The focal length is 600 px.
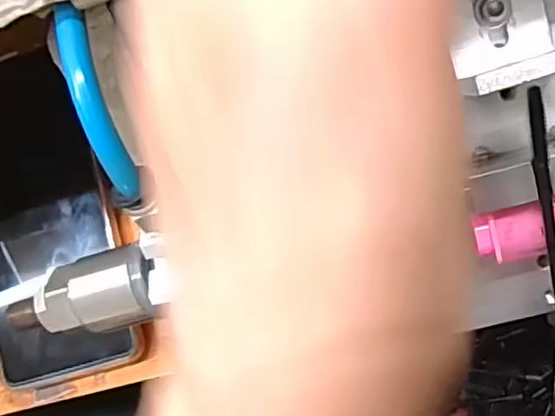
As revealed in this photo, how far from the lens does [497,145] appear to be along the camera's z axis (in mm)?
223

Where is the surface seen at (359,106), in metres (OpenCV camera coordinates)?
(0.011, -0.013, 0.075)

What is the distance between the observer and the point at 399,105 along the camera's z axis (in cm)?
7.8

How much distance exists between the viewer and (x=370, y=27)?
7.4 cm

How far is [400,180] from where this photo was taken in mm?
80

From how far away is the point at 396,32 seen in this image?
0.076 m

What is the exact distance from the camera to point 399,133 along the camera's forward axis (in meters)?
0.079

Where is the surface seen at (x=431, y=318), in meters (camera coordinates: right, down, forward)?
(0.024, 0.017, 0.088)

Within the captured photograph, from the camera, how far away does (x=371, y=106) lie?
76mm

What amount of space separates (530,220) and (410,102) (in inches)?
5.78

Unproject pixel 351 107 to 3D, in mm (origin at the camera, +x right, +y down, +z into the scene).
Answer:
(10, -12, 75)

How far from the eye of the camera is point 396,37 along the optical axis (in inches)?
3.00

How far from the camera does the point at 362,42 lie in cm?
7.3
